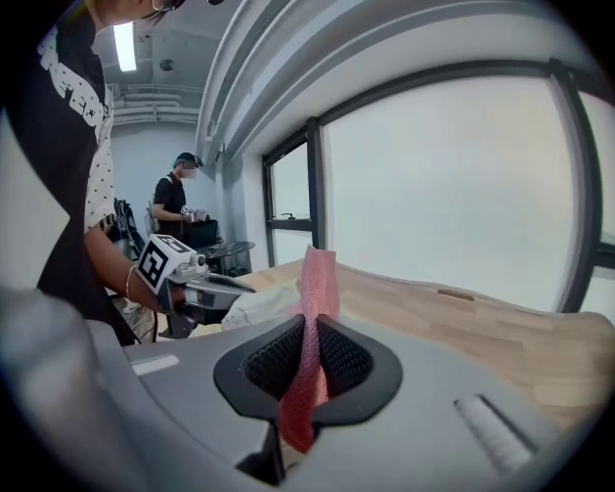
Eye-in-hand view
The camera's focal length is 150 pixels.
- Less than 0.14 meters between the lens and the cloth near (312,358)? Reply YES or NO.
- YES.
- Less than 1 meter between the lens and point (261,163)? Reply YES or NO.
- NO.
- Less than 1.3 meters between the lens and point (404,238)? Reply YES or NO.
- YES.
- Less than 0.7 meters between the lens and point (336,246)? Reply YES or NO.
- NO.
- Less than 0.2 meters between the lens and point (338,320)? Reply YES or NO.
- YES.
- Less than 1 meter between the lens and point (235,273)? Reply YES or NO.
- NO.
